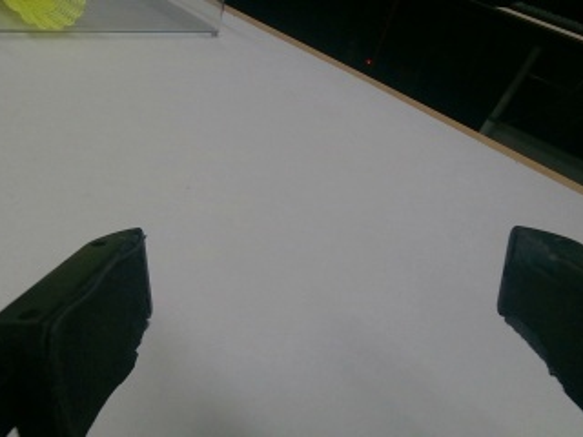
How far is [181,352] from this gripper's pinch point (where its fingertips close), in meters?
0.07

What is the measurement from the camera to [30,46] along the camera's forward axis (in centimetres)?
29.6

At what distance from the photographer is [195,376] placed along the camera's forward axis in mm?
137

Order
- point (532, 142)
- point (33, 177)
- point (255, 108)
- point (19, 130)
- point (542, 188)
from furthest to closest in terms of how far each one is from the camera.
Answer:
1. point (532, 142)
2. point (542, 188)
3. point (255, 108)
4. point (19, 130)
5. point (33, 177)

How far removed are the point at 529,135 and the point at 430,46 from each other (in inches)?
20.21

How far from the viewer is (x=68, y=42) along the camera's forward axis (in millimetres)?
319

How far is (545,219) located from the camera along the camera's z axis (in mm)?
309

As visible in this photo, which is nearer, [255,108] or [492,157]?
[255,108]

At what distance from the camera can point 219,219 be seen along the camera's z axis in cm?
20.4

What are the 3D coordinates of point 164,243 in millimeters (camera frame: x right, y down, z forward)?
(-58, 11, 182)

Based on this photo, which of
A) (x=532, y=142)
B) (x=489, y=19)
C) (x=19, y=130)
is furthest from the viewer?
(x=532, y=142)

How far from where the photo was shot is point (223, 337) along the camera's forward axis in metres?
0.15

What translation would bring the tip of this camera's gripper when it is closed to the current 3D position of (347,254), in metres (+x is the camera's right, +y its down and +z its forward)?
(0.021, 0.012, 0.098)

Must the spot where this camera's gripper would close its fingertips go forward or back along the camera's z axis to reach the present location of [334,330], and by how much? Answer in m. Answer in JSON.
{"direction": "forward", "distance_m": 0.057}

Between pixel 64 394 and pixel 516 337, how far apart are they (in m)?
0.20

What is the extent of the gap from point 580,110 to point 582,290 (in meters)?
1.71

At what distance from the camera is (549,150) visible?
1.50 metres

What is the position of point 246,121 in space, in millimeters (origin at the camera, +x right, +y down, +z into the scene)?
(-34, -74, 299)

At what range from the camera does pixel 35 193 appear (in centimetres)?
18.1

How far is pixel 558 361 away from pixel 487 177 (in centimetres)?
29.8

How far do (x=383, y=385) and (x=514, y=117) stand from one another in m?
1.64

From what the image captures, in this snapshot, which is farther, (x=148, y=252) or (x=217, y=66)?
(x=217, y=66)

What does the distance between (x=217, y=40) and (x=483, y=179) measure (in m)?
0.31

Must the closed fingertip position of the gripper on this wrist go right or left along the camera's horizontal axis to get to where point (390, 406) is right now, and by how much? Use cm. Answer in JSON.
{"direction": "right", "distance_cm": 2.9}

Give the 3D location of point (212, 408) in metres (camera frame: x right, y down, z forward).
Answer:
(-0.026, 0.063, 0.130)

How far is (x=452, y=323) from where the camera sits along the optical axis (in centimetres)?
19.1

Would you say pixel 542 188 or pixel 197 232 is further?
pixel 542 188
